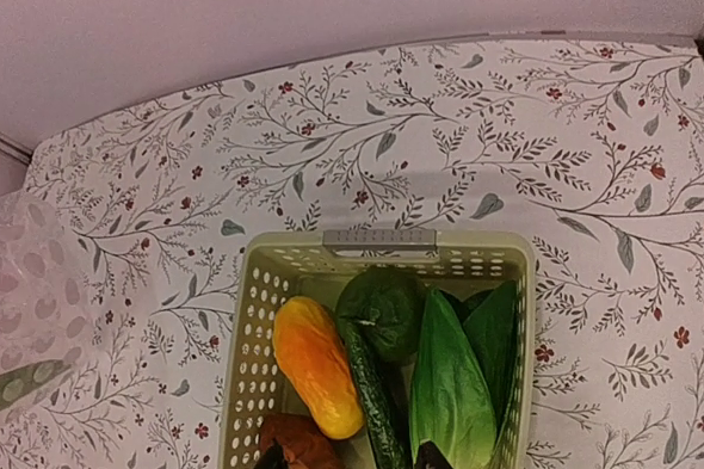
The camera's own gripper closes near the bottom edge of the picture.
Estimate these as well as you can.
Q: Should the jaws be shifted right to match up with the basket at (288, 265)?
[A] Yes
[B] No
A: [B] No
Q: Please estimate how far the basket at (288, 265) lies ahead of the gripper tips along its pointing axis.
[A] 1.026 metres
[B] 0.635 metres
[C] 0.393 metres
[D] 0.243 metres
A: [D] 0.243 metres
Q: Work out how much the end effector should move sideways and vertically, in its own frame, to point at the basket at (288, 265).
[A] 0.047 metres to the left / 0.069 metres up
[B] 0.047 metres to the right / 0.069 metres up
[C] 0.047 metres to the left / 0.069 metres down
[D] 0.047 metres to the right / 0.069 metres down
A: [C] 0.047 metres to the left / 0.069 metres down
